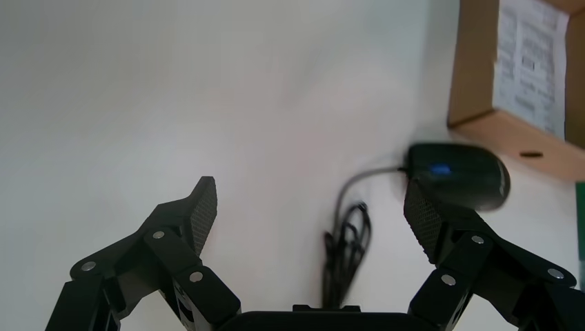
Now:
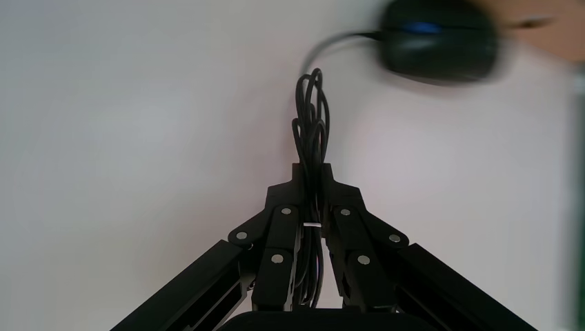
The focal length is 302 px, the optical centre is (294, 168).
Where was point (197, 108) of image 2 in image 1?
[279, 230]
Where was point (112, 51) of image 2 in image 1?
[220, 186]
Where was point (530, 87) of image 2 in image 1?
[538, 206]
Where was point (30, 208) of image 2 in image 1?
[151, 314]
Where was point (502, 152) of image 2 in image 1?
hidden
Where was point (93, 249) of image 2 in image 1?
out of view
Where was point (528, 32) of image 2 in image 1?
[529, 160]
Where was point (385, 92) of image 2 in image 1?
hidden
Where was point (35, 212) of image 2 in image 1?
[154, 317]
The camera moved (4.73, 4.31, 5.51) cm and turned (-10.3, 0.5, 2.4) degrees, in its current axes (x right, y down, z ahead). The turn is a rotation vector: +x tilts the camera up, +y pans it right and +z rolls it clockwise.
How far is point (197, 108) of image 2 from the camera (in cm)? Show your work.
Same point in image 1: (279, 230)
Lens distortion: small
Without the rotation = (279, 230) rotated by (10.3, -0.5, -2.4) degrees = (278, 176)
Shift in x = 278 - 197 = 81 px
Pixels from centre = 278 - 294 = -16 px
Depth = (focal length * move right - pixels from centre * move ahead) / shift = (302 * 4.73 - (-16) * 5.51) / 81 = (1428.46 - (-88.16)) / 81 = 1516.62 / 81 = 18.7 cm
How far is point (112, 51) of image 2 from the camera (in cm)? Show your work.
Same point in image 1: (220, 186)
Lens distortion: small
Without the rotation = (220, 186) rotated by (10.3, -0.5, -2.4) degrees = (217, 135)
Shift in x = 217 - 112 = 105 px
Pixels from centre = 217 - 294 = -77 px
Depth = (focal length * move right - pixels from centre * move ahead) / shift = (302 * 4.73 - (-77) * 5.51) / 105 = (1428.46 - (-424.27)) / 105 = 1852.73 / 105 = 17.6 cm
